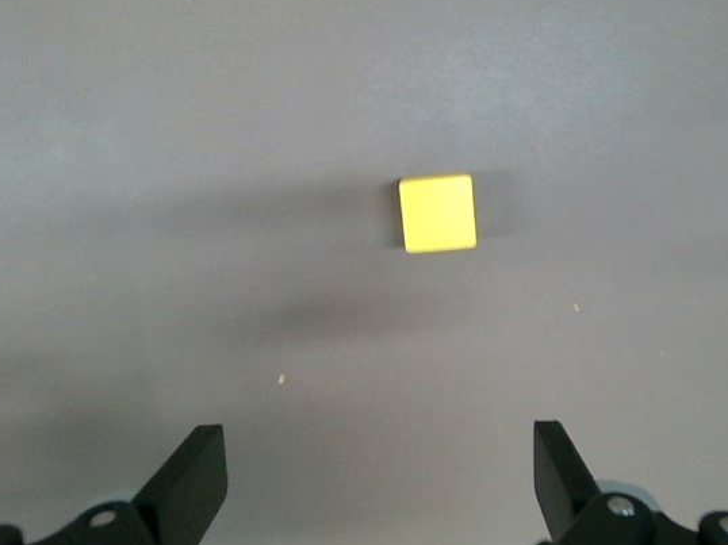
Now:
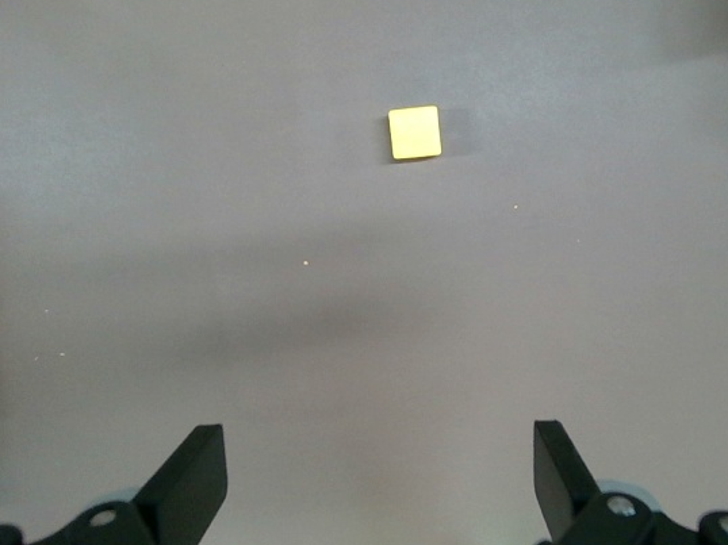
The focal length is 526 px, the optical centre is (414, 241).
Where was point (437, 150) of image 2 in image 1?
[471, 242]
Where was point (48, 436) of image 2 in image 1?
out of view
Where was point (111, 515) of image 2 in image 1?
on the gripper
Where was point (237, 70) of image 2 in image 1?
[182, 116]
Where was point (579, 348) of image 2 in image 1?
[658, 490]
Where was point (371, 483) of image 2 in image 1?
out of view
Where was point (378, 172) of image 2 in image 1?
[383, 260]
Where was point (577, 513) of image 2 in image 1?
on the gripper
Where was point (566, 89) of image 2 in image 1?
[653, 144]
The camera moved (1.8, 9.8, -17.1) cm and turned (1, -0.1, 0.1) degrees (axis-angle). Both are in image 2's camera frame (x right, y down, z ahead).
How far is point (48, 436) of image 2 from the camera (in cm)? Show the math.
Match in image 1: out of view, so can't triangulate
Estimated depth: about 63.7 cm
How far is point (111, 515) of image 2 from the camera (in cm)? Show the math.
Match in image 1: it moves with the camera, so can't triangulate
Estimated depth: about 10.5 cm
